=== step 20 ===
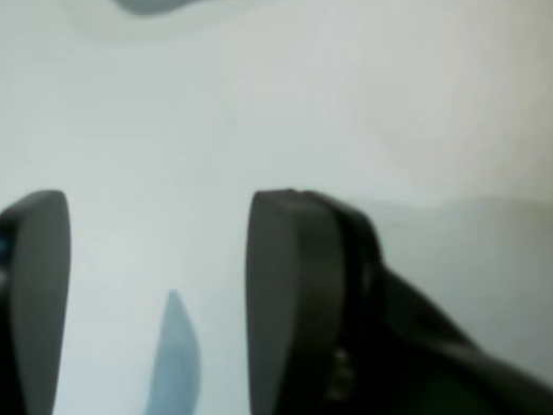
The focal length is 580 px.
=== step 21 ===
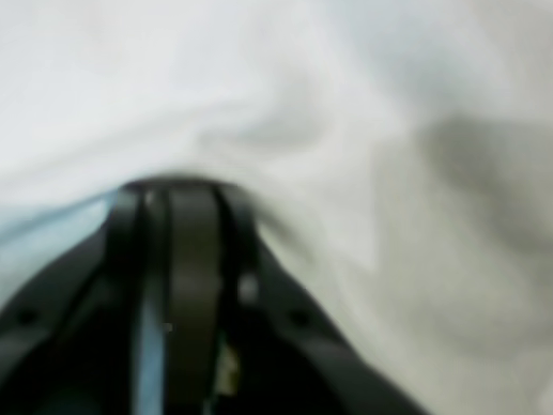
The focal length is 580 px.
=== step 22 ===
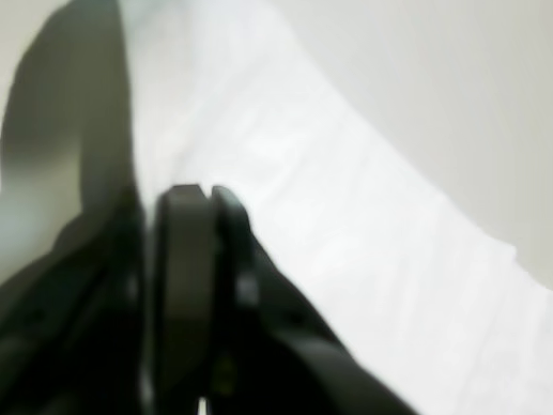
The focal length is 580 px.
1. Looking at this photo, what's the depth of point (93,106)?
~111 millimeters.
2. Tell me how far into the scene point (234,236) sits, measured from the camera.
~100 millimeters.
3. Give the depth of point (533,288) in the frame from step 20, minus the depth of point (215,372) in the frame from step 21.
74 millimeters.
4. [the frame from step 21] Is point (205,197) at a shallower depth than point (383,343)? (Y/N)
Y.
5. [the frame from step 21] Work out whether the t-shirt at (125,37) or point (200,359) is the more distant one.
The t-shirt at (125,37).
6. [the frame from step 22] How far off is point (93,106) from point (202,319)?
~48 millimeters.
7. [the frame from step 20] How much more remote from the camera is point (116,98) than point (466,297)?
~33 millimeters.
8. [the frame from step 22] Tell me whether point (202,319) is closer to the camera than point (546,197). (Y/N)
Y.
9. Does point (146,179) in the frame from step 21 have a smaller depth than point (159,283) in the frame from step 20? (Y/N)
Y.
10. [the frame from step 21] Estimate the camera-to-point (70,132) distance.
~112 millimeters.
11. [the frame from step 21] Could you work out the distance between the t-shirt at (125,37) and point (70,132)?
~21 millimeters.
